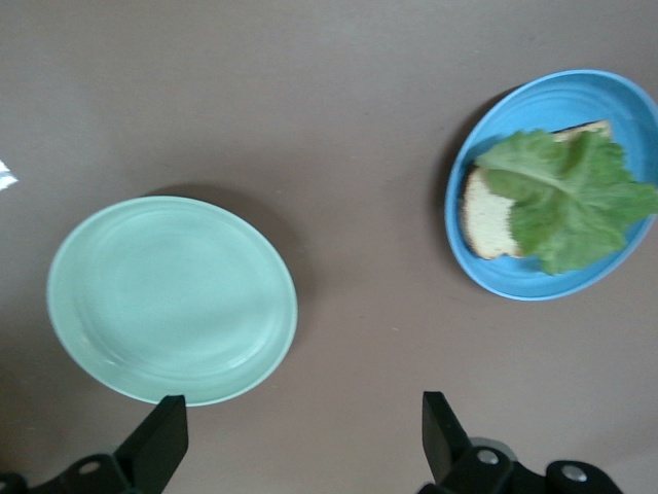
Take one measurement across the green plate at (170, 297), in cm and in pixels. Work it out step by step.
True size ≈ 19.9 cm
Opposite edges: (46, 290), (297, 310)
Apparent size = √((297 − 46)² + (310 − 290)²) = 252 px
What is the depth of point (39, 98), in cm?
28.9
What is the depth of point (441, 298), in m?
0.39
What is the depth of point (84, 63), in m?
0.28
